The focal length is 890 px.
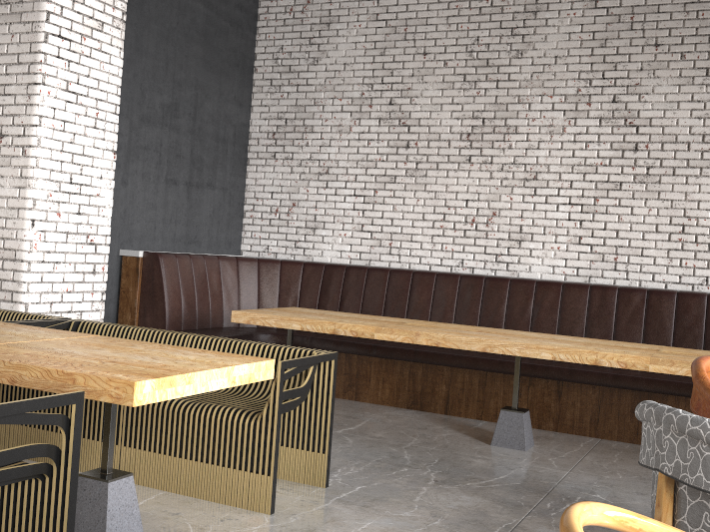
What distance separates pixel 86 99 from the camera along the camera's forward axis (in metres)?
6.09

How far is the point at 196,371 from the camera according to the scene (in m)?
3.42

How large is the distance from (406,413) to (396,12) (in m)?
3.88

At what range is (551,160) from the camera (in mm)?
7890

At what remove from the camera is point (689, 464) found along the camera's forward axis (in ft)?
7.73

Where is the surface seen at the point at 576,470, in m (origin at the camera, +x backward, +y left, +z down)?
(-5.63, -1.38, 1.28)

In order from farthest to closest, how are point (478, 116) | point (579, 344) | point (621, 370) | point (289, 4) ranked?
point (289, 4), point (478, 116), point (621, 370), point (579, 344)

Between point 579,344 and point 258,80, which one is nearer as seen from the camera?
point 579,344

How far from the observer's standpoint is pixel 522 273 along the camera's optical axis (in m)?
7.99

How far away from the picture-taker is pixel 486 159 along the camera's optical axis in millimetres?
8135

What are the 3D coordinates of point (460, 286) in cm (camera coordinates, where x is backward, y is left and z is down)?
(-772, -91, 18)

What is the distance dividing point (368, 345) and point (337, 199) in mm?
1854

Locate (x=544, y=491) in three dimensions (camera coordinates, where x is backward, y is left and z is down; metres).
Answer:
(-5.05, -1.06, 1.26)

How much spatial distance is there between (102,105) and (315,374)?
2785 mm

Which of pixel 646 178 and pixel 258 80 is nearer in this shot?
pixel 646 178

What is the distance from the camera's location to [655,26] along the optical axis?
756 centimetres

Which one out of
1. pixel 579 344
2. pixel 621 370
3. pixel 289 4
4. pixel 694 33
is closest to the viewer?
pixel 579 344

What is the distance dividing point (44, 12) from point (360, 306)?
3753 mm

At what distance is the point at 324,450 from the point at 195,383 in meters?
1.52

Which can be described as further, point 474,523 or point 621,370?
point 621,370

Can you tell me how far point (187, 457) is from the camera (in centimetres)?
438

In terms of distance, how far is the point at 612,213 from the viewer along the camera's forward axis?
768 cm

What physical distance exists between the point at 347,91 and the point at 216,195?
5.42ft
